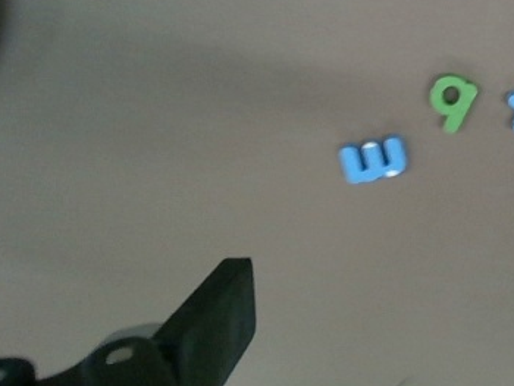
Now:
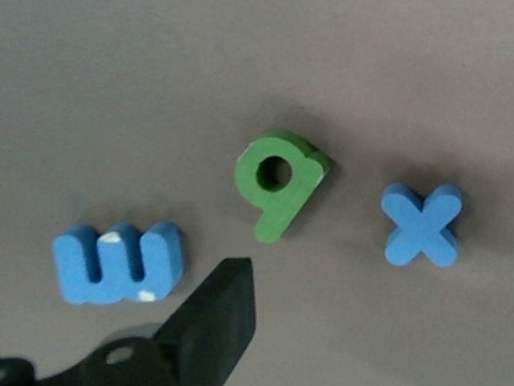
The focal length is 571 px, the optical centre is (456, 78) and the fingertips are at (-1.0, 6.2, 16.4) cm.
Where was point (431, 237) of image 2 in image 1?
out of view
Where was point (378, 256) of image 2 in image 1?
[509, 131]
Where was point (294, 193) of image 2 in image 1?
[462, 103]
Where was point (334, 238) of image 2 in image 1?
[485, 125]
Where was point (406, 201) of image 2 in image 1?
out of view
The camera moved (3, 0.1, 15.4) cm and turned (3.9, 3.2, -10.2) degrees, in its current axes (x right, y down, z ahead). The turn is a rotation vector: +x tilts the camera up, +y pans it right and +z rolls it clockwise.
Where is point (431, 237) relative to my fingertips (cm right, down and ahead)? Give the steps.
Same point in image 1: out of view, so can't triangulate
Estimated depth ≈ 17.3 cm
Right of the camera = (x - centre x) × depth / focal length = (431 - 456) × 17.3 / 571 = -0.8 cm
Down from the camera = (y - centre y) × depth / focal length = (237 - 78) × 17.3 / 571 = 4.8 cm
Offset = (right, down, depth) - fingertips = (-0.8, 4.8, 17.3) - (-1.0, 6.2, 16.4) = (0.2, -1.4, 0.9) cm
Between the fingers? maybe
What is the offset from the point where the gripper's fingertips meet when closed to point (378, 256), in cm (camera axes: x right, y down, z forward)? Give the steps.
Same point in image 1: (509, 131)
Lens distortion: small
Without the rotation = (509, 131) rotated by (-3.9, -3.2, 10.2) degrees = (464, 176)
Disparity in x = 464 - 378 = 86 px
Pixels from centre = 464 - 456 = 8 px
Depth = (focal length × move right - pixels from centre × move ahead) / disparity = (571 × 3 - 8 × 15.4) / 86 = (1713 - 123.2) / 86 = 1589.8 / 86 = 18.5 cm
Right of the camera = (x - centre x) × depth / focal length = (378 - 456) × 18.5 / 571 = -2.5 cm
Down from the camera = (y - centre y) × depth / focal length = (256 - 78) × 18.5 / 571 = 5.8 cm
Offset = (right, down, depth) - fingertips = (-2.5, 5.8, 18.5) - (-1.0, 6.2, 16.4) = (-1.5, -0.4, 2.1) cm
Between the fingers? no
